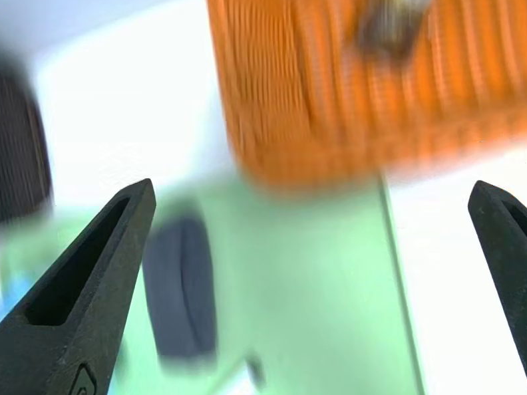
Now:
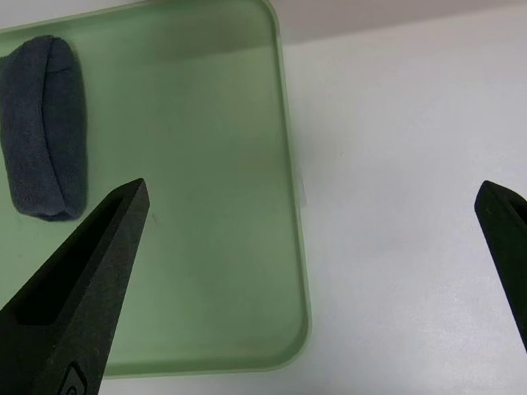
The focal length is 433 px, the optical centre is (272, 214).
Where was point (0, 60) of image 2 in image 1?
hidden
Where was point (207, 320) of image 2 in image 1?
out of view
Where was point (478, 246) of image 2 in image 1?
out of view
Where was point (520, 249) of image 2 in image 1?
on the gripper
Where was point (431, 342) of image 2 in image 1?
out of view
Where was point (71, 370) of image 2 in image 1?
on the gripper
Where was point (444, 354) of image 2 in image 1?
out of view
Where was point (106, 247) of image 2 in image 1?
on the gripper
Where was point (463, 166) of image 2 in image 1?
out of view
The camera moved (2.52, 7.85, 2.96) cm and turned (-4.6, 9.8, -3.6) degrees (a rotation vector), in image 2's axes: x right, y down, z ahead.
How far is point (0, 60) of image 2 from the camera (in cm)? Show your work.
In image 1: hidden, so can't triangulate
Depth: about 30.1 cm
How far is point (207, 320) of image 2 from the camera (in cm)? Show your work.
In image 1: out of view, so can't triangulate
Depth: about 31.7 cm
